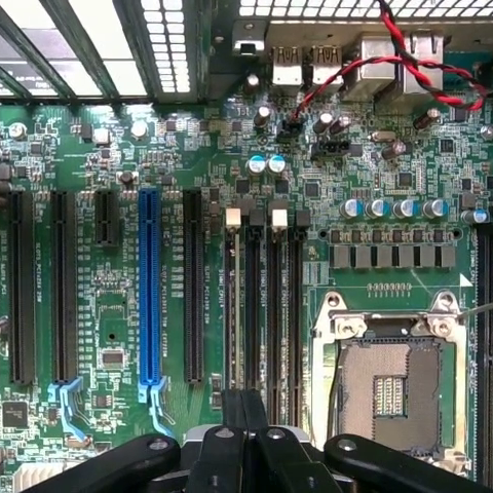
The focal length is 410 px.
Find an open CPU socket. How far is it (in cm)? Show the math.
Pixel: (391, 386)
Opposite edges: (311, 383), (465, 382)
Span in the image = √((465 − 311)² + (383 − 382)²) = 154 px
Physical span ≈ 7.7 cm
Distance from the camera = focal length × physical span / span in the image = 410 × 7.7 / 154 = 20.5 cm
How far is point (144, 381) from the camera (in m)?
0.187
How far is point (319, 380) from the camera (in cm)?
19.7
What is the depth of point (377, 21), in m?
0.160
